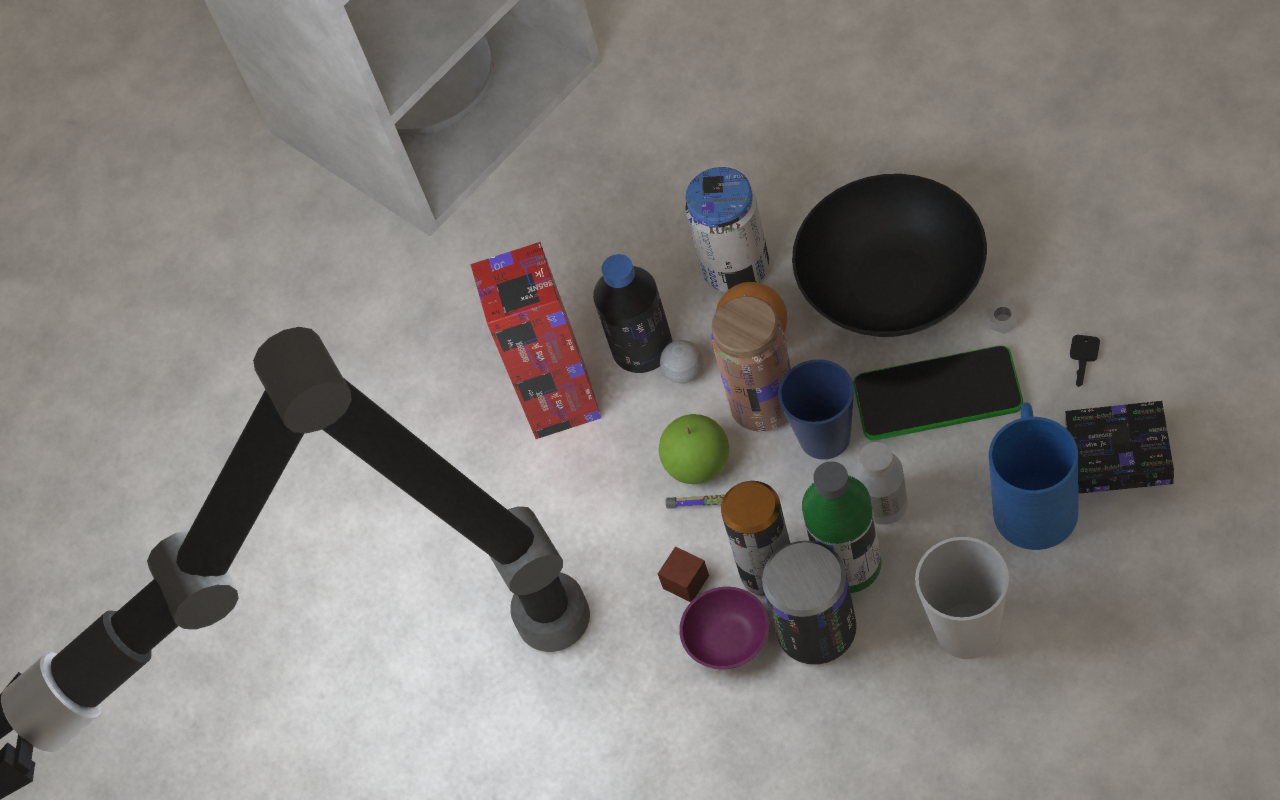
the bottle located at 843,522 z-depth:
1.96 m
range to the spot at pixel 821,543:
1.98 m
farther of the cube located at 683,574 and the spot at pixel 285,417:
The cube located at 683,574
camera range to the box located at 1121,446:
2.07 m
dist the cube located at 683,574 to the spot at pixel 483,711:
0.22 m
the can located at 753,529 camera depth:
1.97 m
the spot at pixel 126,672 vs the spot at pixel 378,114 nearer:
The spot at pixel 126,672
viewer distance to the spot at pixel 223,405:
2.29 m
